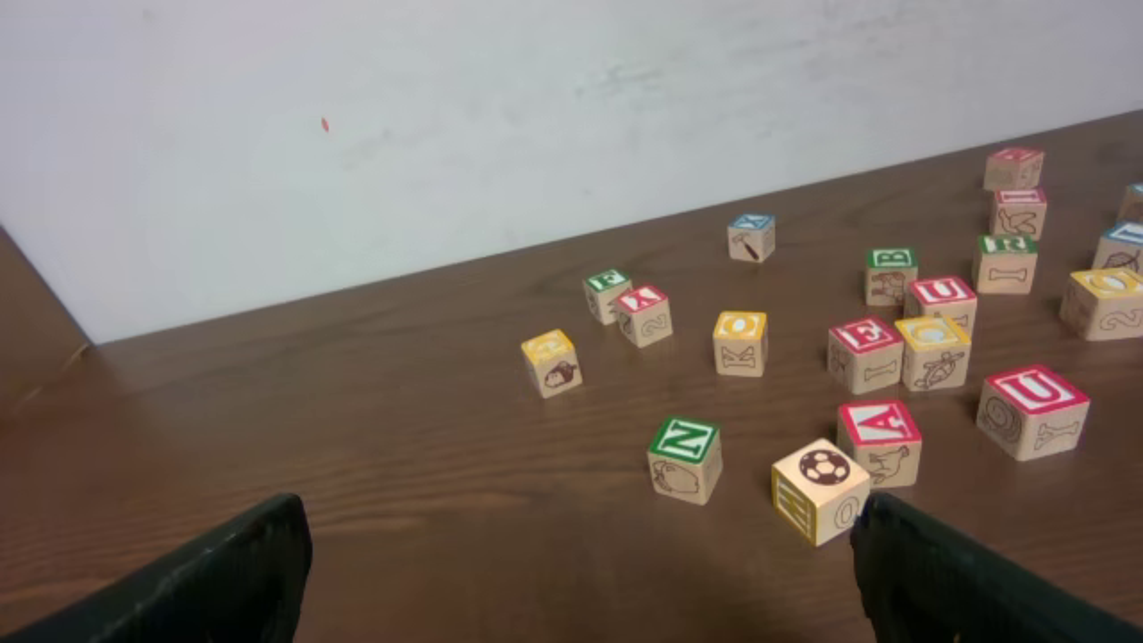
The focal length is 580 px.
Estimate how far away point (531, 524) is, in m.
0.30
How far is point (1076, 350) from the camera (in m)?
0.33
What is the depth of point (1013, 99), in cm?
57.9
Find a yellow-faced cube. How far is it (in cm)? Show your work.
Position in the image: (549, 350)
Endpoints: (541, 335), (563, 389)
Apparent size = √((563 − 541)² + (389 − 335)²) = 58 px
Physical size ≈ 4.0 cm
Distance = focal length × physical size / apparent size = 580 × 4.0 / 58 = 40.0 cm
